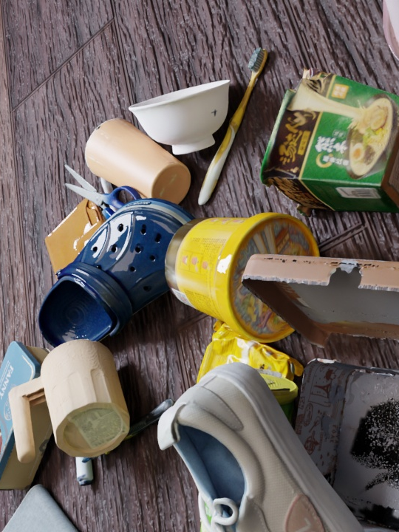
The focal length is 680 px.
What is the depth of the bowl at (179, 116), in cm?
77.0
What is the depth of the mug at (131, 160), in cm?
80.9
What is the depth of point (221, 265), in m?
0.595
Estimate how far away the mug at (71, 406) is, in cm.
73.8
